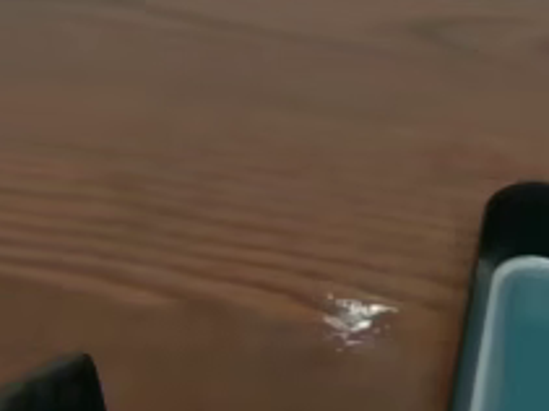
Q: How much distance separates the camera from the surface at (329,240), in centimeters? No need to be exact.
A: 36 cm
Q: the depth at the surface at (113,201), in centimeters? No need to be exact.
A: 39 cm
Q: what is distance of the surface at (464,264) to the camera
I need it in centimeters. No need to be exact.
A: 35 cm
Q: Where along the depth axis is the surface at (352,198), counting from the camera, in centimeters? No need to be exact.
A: 39 cm
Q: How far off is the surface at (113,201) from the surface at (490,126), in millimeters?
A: 185 mm
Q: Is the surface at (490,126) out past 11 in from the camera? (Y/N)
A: Y
